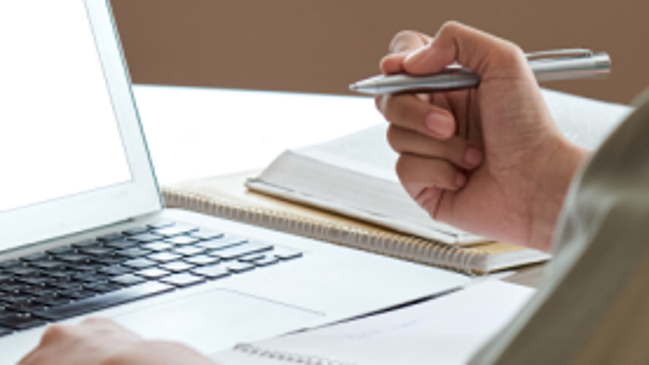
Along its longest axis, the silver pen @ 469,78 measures 0.14 meters.
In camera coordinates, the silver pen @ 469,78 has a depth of 0.92 meters.
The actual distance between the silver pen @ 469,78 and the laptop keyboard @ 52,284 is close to 0.23 meters.
